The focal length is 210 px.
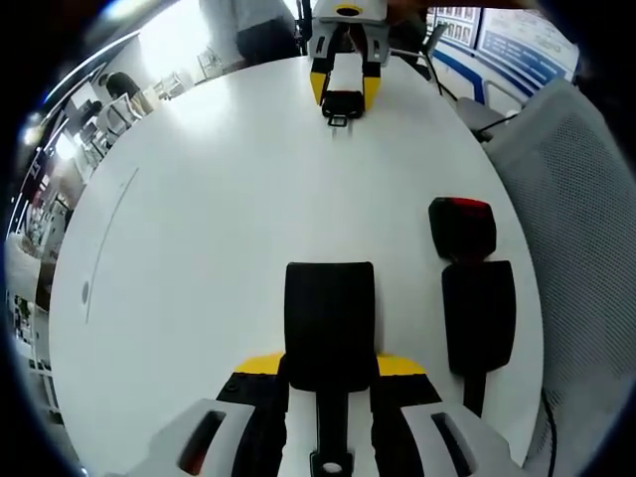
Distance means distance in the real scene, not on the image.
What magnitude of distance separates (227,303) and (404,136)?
243mm

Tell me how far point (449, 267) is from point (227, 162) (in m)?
0.24

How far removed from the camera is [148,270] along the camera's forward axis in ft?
0.54

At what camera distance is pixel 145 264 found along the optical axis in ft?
0.55

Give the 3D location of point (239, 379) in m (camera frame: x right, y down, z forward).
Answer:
(-0.037, 0.054, 0.073)

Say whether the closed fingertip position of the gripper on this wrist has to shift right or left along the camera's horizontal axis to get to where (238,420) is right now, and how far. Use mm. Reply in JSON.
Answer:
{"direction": "left", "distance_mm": 31}

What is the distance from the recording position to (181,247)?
0.17 meters

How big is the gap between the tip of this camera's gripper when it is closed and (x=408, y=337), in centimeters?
5.2

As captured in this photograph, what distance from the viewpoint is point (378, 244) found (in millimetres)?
154

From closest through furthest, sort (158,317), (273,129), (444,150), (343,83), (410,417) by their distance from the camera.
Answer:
(410,417) → (158,317) → (444,150) → (273,129) → (343,83)

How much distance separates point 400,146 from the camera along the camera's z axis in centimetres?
19.5

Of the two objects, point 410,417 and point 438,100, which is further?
point 438,100

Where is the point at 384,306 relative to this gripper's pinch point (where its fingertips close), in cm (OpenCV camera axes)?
(3.5, -2.2, 2.1)

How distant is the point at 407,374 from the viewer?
77mm

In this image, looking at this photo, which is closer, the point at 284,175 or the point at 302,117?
the point at 284,175

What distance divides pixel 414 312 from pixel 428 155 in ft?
0.53

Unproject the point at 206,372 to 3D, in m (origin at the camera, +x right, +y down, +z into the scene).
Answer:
(-0.094, 0.093, 0.125)

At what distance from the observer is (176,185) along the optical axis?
20.8cm

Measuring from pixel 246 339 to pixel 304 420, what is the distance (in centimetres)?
7.1

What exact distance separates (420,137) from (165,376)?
0.36 metres

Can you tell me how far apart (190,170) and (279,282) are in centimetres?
20.2

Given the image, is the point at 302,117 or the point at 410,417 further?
the point at 302,117

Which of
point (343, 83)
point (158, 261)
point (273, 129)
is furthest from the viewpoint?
point (343, 83)

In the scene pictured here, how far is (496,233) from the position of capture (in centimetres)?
12.4

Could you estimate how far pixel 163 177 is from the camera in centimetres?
22.1

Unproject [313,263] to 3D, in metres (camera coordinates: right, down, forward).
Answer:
(-0.007, 0.006, 0.116)

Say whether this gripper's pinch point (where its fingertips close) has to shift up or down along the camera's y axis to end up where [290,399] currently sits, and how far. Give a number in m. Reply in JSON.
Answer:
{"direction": "down", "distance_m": 0.041}
